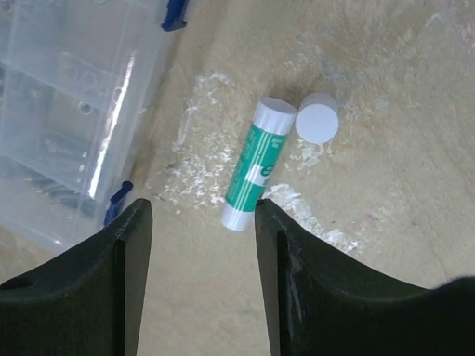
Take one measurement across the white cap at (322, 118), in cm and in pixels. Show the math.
Physical size ≈ 1.9 cm
Edges: (296, 118), (338, 118)
Size in the image = 338 - 296 = 42 px
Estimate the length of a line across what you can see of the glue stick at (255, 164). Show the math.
Physical size ≈ 1.8 cm
Edges: (239, 159), (272, 170)
Size in the image = √((272 - 239)² + (170 - 159)²) = 35 px
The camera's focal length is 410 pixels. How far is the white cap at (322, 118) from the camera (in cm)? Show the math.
Distance = focal length · physical size / size in the image = 410 · 1.9 / 42 = 18.5 cm
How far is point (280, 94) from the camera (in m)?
0.206
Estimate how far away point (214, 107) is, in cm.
21.9
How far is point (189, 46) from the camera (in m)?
0.208
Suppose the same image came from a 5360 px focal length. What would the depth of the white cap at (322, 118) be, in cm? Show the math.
Distance = focal length · physical size / size in the image = 5360 · 1.9 / 42 = 242.5 cm
